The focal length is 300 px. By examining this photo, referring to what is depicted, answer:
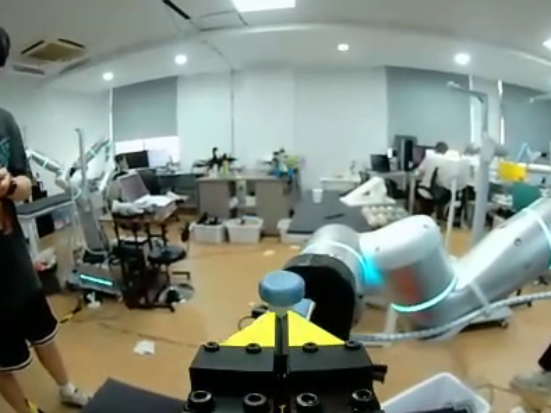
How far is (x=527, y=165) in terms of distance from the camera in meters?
3.84

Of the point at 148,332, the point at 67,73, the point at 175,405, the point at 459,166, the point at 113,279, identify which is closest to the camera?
the point at 175,405

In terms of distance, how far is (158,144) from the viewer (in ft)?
17.07

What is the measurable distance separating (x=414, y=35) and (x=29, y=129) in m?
5.66

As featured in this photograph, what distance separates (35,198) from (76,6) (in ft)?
10.29

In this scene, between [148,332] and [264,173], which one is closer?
[148,332]

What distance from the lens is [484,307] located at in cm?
29.9

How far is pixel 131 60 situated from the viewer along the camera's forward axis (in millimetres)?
3553

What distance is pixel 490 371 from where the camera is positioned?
45.61 inches

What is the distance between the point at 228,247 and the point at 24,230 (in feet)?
9.97

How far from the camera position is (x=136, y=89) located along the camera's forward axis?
16.613 ft

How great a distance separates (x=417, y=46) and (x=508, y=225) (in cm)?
397.9

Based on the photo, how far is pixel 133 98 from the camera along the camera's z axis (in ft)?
16.76

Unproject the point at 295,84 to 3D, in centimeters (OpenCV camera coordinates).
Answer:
(32.3, -203.8, 465.5)

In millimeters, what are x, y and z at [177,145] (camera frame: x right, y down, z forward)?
(-1791, -1109, 5158)

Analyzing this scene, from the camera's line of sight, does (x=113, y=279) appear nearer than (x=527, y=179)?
Yes

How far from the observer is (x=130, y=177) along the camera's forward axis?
2.22 m

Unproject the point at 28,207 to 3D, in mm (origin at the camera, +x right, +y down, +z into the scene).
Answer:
(-2524, 13, 2250)

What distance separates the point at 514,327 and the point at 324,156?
385.5 centimetres

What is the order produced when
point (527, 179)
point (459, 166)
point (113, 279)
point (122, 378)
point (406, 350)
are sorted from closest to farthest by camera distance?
point (122, 378) < point (406, 350) < point (113, 279) < point (459, 166) < point (527, 179)

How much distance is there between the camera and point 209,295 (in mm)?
2314

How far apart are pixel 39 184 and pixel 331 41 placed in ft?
16.27

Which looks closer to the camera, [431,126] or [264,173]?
[264,173]
